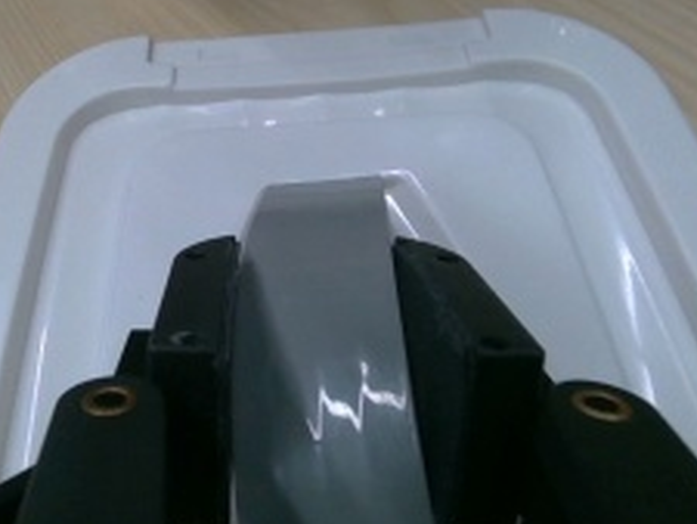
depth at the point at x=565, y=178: 6.8 inches.
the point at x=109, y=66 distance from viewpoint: 7.0 inches.
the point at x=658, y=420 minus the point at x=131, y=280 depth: -3.0 inches.
